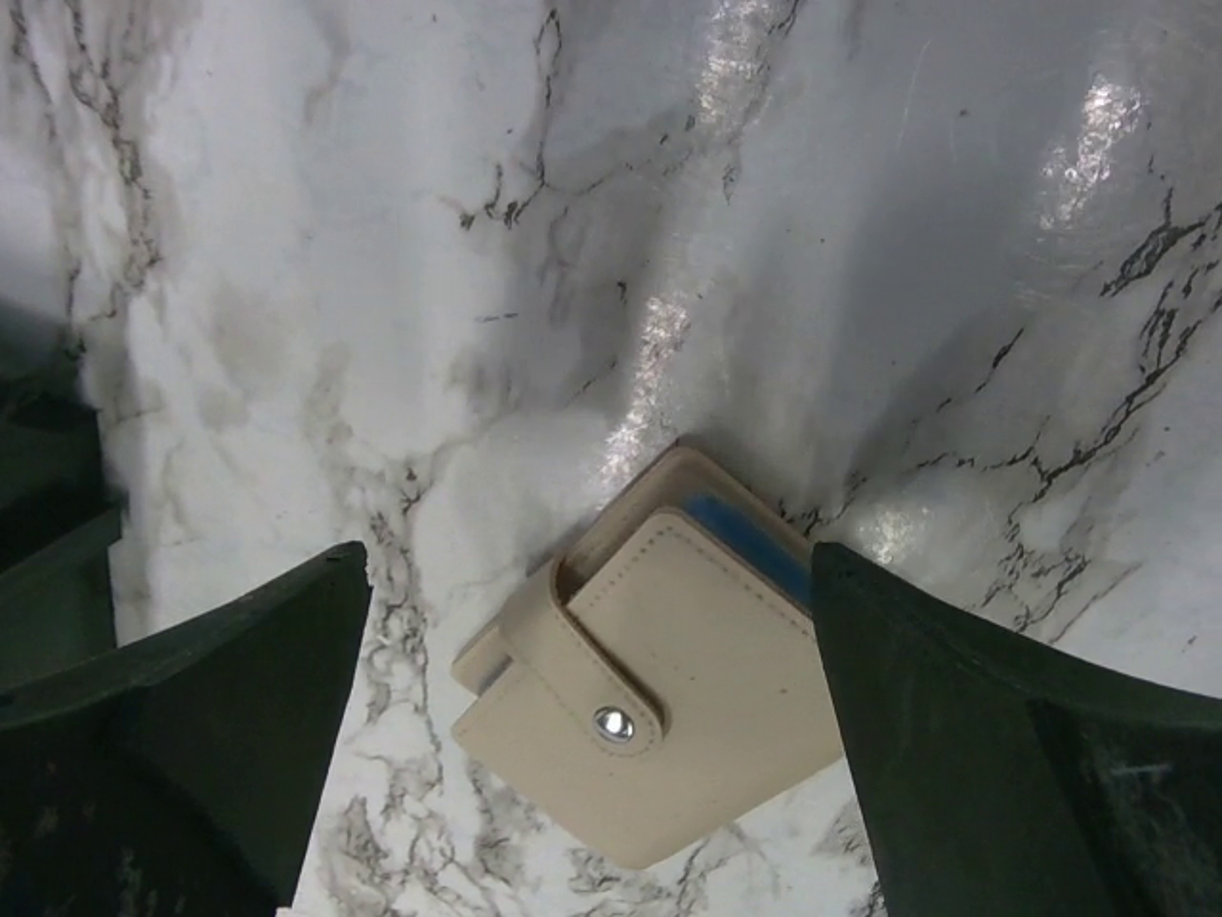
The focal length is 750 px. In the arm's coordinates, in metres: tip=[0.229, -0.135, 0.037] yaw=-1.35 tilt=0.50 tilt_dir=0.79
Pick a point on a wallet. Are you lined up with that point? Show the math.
Wallet: at (646, 682)
Going straight down, the gripper lands at: (613, 518)
Error right in the picture ≈ 0.010 m
Error up in the picture ≈ -0.036 m
Picture right, in the arm's axes = (cos(yaw), sin(yaw)) = (cos(-1.35), sin(-1.35)) = (0.219, -0.976)
Picture up, in the arm's axes = (-sin(yaw), cos(yaw)) = (0.976, 0.219)
Move = error right * picture right + error up * picture up = 0.010 * (0.219, -0.976) + (-0.036) * (0.976, 0.219) = (-0.033, -0.018) m
Target = tip + move = (0.229, -0.135) + (-0.033, -0.018) = (0.196, -0.153) m
Distance to move = sqrt((-0.033)^2 + (-0.018)^2) = 0.038 m
Lined up (within 0.02 m)? 0.038 >= 0.02, so no
